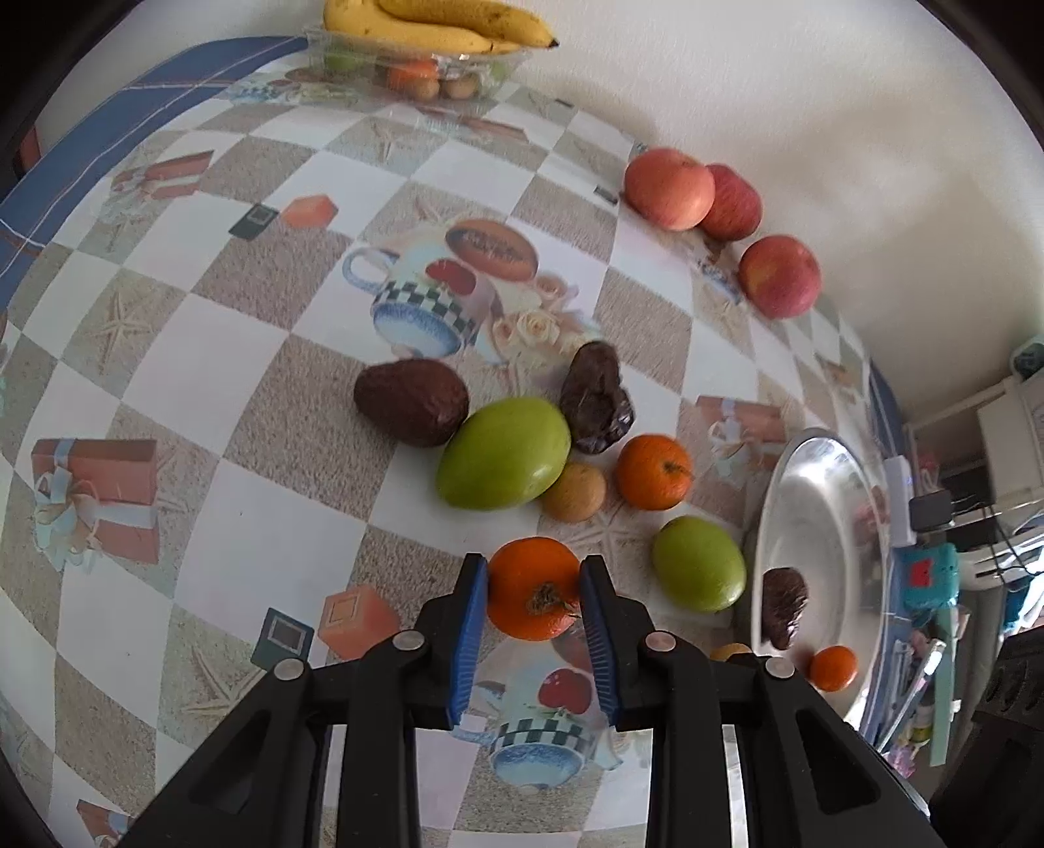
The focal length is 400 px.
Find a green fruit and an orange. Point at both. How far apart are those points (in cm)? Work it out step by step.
Green fruit: pixel (509, 451), depth ≈ 14.1 cm
Orange: pixel (534, 575), depth ≈ 12.9 cm
Difference across the image ≈ 4.2 cm
Depth difference = 14.1 - 12.9 = 1.2 cm
Distance = √(difference across the image² + depth difference²) = √(4.2² + 1.2²) = 4.4 cm
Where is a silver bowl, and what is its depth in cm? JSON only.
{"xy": [817, 525], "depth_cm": 26.0}
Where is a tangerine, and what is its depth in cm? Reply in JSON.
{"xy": [835, 666], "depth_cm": 20.3}
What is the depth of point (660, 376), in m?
0.224
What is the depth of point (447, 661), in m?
0.075
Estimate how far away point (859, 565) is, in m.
0.267
